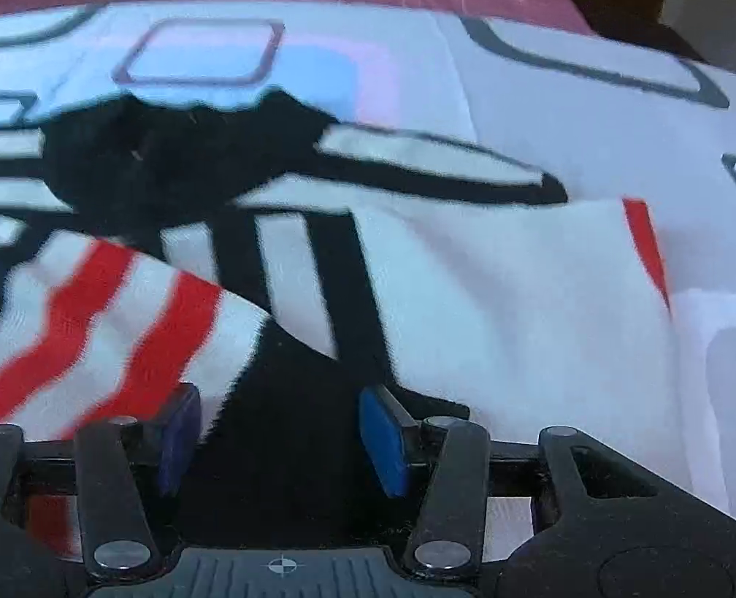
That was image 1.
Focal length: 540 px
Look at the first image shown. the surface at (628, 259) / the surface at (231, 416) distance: 177 mm
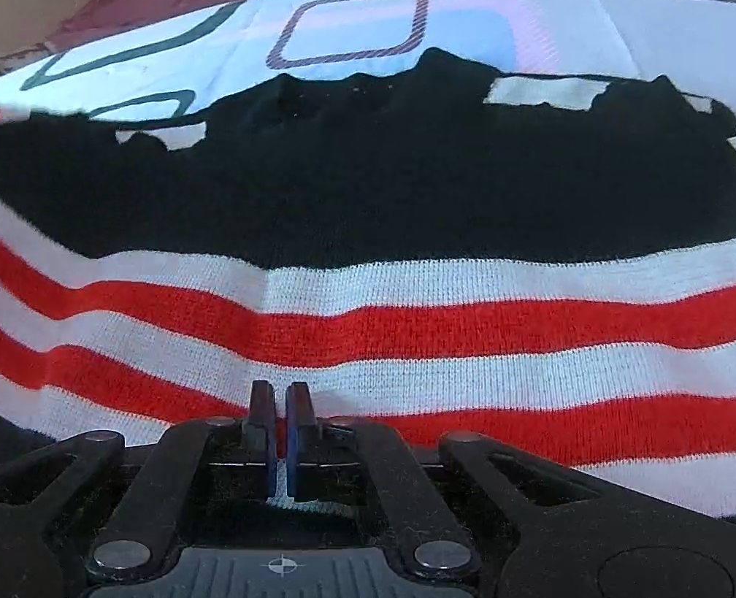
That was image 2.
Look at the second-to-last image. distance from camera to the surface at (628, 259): 222 mm
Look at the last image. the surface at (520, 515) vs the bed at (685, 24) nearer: the surface at (520, 515)
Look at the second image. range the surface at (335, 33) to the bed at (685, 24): 237 mm
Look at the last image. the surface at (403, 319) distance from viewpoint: 168 mm
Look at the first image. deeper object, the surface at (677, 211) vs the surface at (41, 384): the surface at (677, 211)
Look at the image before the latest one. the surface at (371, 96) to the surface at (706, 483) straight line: 266 mm
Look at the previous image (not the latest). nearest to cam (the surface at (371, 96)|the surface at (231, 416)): the surface at (231, 416)
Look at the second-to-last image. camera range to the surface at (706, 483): 166 mm
